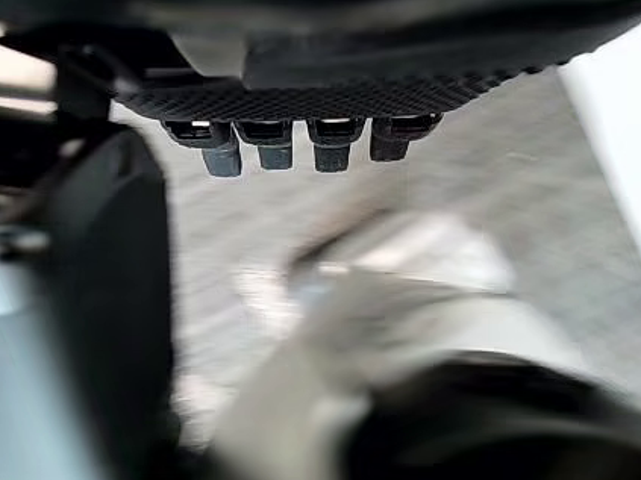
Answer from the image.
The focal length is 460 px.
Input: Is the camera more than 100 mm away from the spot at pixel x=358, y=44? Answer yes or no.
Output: no
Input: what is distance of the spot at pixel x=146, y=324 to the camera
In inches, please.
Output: Roughly 2.6 in.
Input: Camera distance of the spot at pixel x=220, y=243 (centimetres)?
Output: The spot at pixel x=220, y=243 sits about 62.1 cm away.
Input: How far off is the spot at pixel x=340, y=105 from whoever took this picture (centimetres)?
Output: The spot at pixel x=340, y=105 sits about 8.4 cm away.
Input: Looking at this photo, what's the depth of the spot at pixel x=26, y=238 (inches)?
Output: Maybe 1.8 in.
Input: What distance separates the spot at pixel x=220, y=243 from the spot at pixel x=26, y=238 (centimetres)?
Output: Around 58.5 cm.
